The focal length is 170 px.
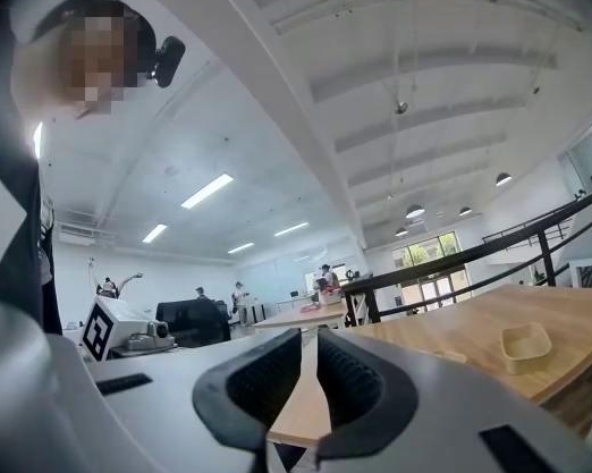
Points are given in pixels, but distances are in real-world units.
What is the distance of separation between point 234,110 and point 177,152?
4.162ft

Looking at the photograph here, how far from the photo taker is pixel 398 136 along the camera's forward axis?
10.272ft

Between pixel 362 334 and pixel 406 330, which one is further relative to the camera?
pixel 362 334

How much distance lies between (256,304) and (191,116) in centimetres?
578.4

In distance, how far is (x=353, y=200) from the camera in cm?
531.7

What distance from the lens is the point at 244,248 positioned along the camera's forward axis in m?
6.875

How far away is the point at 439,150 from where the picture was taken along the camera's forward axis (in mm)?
3513

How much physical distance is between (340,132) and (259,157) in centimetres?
170.3

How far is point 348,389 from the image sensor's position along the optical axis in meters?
0.062

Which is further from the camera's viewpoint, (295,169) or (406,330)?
(295,169)

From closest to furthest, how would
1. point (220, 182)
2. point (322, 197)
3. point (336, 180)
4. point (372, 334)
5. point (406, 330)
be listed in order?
point (406, 330), point (372, 334), point (336, 180), point (220, 182), point (322, 197)

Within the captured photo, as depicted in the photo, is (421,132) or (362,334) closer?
(362,334)

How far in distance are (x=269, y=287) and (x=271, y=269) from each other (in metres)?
0.679

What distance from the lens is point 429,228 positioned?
580.9 cm

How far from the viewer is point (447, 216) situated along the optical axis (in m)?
5.432

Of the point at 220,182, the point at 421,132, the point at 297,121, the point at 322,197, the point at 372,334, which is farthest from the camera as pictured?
the point at 322,197

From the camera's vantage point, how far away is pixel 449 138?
3094 mm

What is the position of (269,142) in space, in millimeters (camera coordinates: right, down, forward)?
(-503, -1730, 2933)

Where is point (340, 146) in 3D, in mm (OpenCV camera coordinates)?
(933, -1926, 3355)

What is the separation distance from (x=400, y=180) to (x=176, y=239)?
295.80 inches

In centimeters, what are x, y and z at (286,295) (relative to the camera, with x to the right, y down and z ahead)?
(-35.7, 208.8, 584.3)

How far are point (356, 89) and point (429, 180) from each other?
171.88 inches

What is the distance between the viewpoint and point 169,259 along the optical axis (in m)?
4.881
